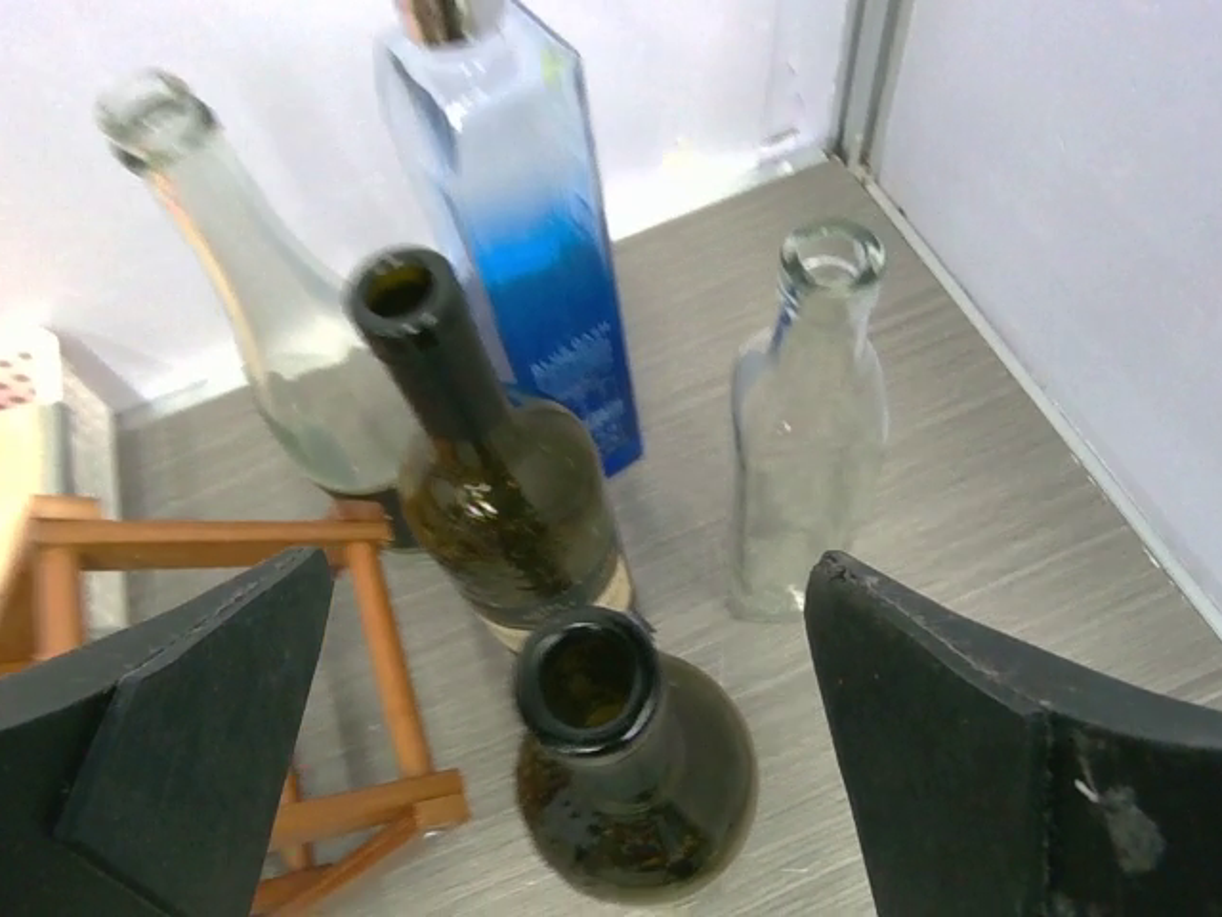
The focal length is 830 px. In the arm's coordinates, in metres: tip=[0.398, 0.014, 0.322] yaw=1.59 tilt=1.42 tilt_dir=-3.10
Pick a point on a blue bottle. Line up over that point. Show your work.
Blue bottle: at (531, 251)
Spot straight below the gripper: (575, 605)
Error right in the picture ≈ -0.028 m
Error up in the picture ≈ 0.176 m
Picture right, in the arm's axes = (cos(yaw), sin(yaw)) = (cos(1.59), sin(1.59)) = (-0.019, 1.000)
Picture up, in the arm's axes = (-sin(yaw), cos(yaw)) = (-1.000, -0.019)
Move = error right · picture right + error up · picture up = -0.028 · (-0.019, 1.000) + 0.176 · (-1.000, -0.019) = (-0.175, -0.031) m
Goal = tip + move = (0.398, 0.014) + (-0.175, -0.031) = (0.223, -0.017) m
Distance to move = √((-0.175)² + (-0.031)²) = 0.178 m
Lined up already (within 0.02 m)? 0.178 ≥ 0.02, so no
